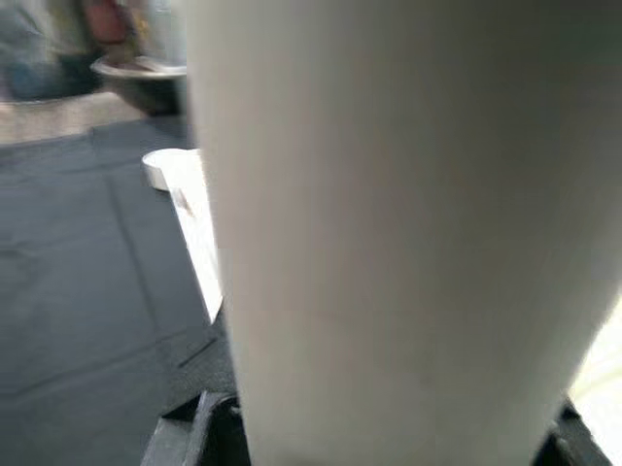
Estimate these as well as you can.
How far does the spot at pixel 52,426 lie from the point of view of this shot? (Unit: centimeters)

23.9 centimeters.

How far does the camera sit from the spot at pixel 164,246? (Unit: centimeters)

38.2 centimeters.

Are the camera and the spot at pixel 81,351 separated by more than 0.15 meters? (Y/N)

Y.

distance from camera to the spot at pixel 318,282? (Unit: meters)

0.052 meters.

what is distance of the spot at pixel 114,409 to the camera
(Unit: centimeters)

24.8 centimeters.

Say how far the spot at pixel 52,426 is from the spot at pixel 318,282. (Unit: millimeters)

268 millimeters.

